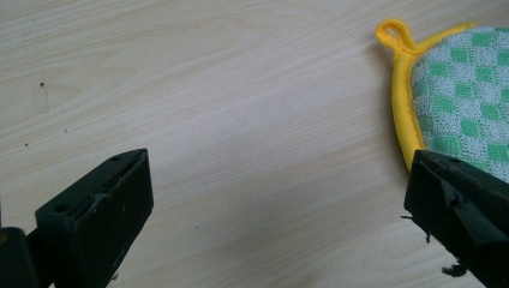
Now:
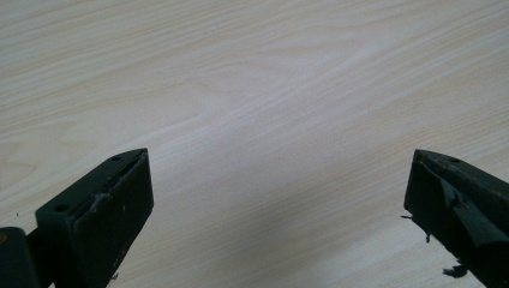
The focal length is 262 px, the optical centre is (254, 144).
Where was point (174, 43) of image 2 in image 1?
out of view
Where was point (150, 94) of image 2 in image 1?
[186, 27]
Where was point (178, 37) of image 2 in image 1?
out of view
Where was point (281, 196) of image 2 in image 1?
[311, 119]
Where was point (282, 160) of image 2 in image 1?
[313, 88]
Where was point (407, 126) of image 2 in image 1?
hidden
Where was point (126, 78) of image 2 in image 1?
[162, 12]
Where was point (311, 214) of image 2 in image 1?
[339, 135]
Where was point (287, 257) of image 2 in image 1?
[317, 171]
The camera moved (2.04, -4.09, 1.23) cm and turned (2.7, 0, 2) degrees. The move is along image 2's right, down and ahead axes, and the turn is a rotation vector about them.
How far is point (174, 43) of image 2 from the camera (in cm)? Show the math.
Same point in image 1: out of view, so can't triangulate
Estimated depth ≈ 20.0 cm
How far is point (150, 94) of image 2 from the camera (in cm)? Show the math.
Same point in image 1: (186, 27)
Lens distortion: small
With the camera's turn undone = (186, 27) rotated by (-2.7, 0, -2) degrees = (184, 44)
Parallax in y = 44 − 94 = -50 px
Pixels from centre = 44 − 144 = -100 px
Depth = (focal length × move down − pixels from centre × move ahead) ÷ parallax = (262 × (-4.09) − (-100) × 1.23) ÷ (-50) = (-1071.58 − (-123)) ÷ (-50) = -948.58 ÷ (-50) = 19.0 cm
